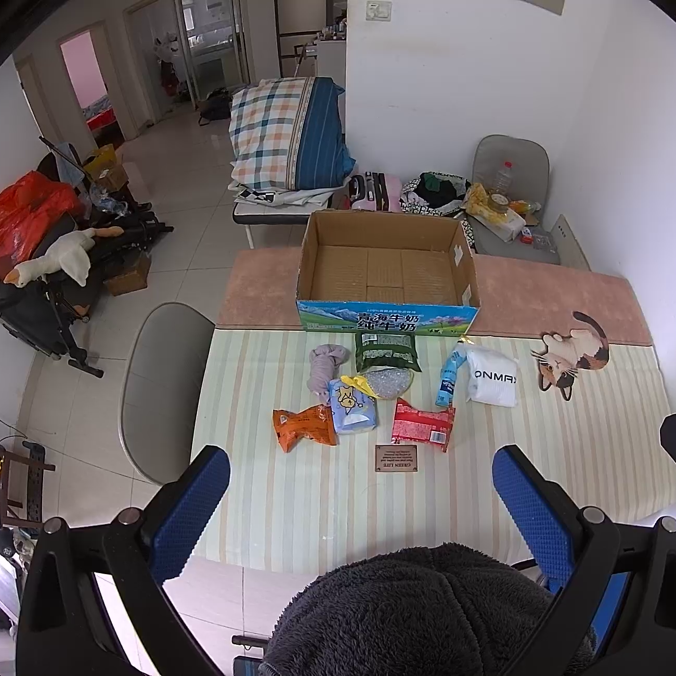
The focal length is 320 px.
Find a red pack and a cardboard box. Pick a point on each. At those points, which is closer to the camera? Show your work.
Red pack: at (411, 423), depth ≈ 54.0 cm
Cardboard box: at (374, 271), depth ≈ 70.9 cm
Depths: 54.0 < 70.9
Answer: red pack
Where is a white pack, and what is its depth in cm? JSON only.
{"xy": [492, 374], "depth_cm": 55.5}
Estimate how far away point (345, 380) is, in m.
0.541
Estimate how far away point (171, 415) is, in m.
0.530
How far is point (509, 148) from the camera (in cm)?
107.1
